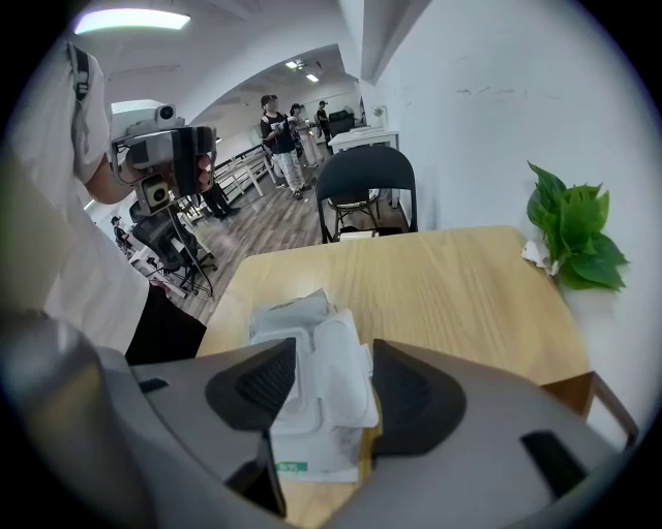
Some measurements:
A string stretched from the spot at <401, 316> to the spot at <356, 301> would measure 6.3 cm.
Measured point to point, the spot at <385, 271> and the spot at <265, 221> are 244.9 cm apart.
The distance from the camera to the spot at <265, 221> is 227.4 cm.
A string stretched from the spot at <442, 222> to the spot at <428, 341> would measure 68.1 cm.
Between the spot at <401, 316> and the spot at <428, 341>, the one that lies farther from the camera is the spot at <401, 316>.
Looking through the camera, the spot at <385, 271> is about 22.9 cm away.
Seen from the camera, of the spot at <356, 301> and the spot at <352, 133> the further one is the spot at <352, 133>.
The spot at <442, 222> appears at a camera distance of 62.8 cm.
